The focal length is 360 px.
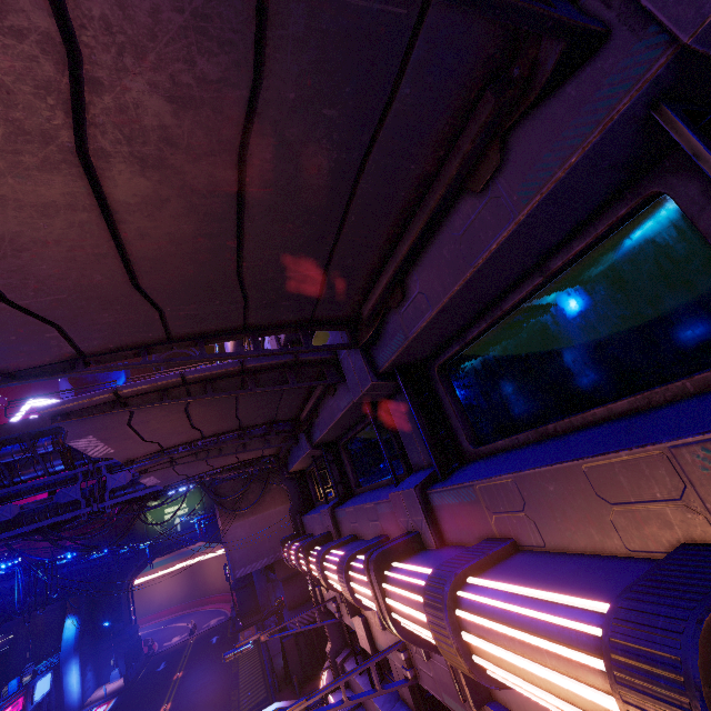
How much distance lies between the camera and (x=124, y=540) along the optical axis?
43906mm

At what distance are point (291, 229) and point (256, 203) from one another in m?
0.42

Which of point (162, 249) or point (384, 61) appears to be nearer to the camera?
point (384, 61)

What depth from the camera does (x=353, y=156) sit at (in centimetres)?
263

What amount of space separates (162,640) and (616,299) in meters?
71.8

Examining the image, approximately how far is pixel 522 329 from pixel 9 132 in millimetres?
4009

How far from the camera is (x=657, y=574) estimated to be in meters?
1.84

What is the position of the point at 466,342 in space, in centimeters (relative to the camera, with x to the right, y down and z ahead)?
(129, -15, 415)

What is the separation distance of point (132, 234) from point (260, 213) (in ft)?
3.12

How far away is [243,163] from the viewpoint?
8.04ft

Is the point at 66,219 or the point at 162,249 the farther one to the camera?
the point at 162,249

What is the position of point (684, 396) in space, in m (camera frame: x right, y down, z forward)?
(2.18, 0.27, 2.36)

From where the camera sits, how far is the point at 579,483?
2588 mm

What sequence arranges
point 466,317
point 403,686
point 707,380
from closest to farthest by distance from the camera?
point 707,380, point 466,317, point 403,686

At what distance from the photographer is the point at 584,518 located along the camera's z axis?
260 cm

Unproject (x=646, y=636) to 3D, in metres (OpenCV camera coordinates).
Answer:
(1.26, 1.22, 1.54)

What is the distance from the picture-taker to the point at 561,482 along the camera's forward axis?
2723 mm

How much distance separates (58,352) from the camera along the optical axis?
358 cm

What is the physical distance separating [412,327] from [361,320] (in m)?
0.94

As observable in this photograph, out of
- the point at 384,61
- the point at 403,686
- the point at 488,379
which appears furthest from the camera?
the point at 403,686

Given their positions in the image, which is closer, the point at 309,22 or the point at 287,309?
the point at 309,22

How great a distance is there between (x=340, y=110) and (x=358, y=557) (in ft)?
19.1

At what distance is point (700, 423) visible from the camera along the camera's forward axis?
1969mm
